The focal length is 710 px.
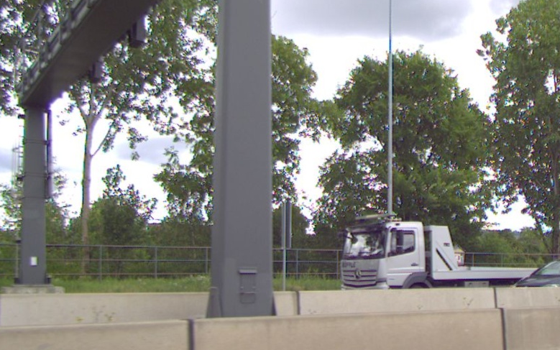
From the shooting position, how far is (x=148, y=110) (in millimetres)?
31119

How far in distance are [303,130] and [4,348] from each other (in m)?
26.9

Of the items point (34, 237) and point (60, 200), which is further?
point (60, 200)

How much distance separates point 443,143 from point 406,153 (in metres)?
4.35

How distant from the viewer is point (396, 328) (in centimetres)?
676

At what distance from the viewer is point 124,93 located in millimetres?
29982

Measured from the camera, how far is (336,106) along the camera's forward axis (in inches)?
1299

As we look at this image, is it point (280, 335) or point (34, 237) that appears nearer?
point (280, 335)

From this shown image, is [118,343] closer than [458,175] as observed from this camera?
Yes

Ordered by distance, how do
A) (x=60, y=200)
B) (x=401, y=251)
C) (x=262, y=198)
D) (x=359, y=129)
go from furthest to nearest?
1. (x=359, y=129)
2. (x=60, y=200)
3. (x=401, y=251)
4. (x=262, y=198)

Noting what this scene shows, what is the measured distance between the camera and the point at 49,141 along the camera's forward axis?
20.4 meters

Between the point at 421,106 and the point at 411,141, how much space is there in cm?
209

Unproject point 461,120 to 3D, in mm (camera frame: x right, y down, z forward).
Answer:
(9167, -2659, 35272)

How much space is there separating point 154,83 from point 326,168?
30.7 ft

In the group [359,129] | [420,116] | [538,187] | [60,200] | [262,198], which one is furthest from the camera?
[538,187]

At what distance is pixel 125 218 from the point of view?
99.0ft

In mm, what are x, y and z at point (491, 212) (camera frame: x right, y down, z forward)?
(13588, 2256, 44268)

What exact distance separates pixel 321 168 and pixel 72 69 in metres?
20.2

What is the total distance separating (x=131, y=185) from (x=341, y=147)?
13017 mm

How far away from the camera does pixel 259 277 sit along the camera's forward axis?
7713 millimetres

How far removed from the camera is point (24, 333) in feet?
17.5

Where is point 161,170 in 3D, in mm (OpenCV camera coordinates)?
(-5172, -137, 32191)

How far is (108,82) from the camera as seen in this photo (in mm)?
28381
